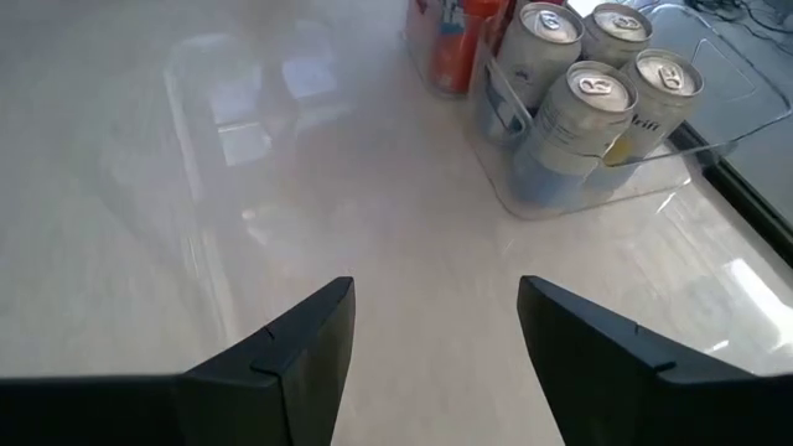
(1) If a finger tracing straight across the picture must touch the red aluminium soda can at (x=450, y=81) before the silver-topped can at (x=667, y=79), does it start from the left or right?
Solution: left
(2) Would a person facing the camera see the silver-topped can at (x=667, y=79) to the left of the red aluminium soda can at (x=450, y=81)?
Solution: yes
